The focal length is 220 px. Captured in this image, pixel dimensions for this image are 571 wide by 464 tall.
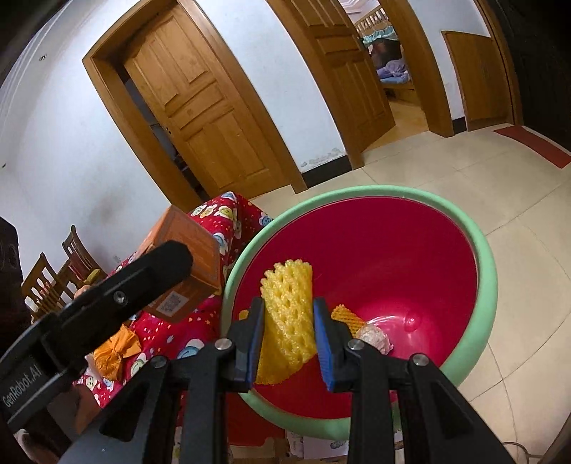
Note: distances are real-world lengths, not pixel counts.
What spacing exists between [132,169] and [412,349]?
6.221 ft

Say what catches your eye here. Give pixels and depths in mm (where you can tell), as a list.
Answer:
- basin (489, 271)
- orange wrapper (114, 352): 157 mm
- crumpled tissue (375, 337): 301 mm
- yellow foam fruit net (286, 311)
- orange net (346, 316)

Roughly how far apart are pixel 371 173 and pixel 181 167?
161.2 cm

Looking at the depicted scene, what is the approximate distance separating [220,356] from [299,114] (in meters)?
1.437

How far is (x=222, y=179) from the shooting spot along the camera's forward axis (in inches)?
70.57

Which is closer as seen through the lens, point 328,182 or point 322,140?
point 322,140

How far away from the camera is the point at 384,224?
0.775 ft

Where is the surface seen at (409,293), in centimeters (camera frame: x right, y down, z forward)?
(18.8, 6.8, 29.3)

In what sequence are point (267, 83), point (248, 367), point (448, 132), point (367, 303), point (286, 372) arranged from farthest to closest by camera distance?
point (448, 132), point (267, 83), point (367, 303), point (286, 372), point (248, 367)

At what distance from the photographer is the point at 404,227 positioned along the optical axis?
21.8 centimetres

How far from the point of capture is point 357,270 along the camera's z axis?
0.302m

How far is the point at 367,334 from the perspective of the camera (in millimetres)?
316

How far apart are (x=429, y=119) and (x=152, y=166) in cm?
230.4

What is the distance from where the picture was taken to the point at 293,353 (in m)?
0.097

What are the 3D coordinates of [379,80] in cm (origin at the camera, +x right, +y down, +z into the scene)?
(89.7, -161.3, 150.0)

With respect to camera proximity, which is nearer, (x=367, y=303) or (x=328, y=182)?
(x=367, y=303)

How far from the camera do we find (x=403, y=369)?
63mm

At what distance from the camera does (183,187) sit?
5.335 ft
